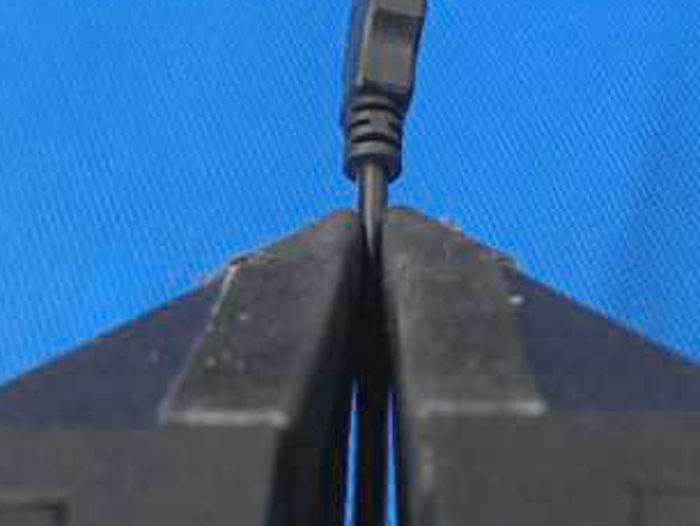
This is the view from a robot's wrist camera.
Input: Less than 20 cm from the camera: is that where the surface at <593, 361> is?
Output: Yes.
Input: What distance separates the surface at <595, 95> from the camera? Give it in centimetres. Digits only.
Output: 26.2
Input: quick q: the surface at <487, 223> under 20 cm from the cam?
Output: No.
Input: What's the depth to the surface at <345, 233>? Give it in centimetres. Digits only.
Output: 14.5
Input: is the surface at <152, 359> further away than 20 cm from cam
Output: No.
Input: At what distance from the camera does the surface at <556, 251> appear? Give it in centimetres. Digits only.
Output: 24.6
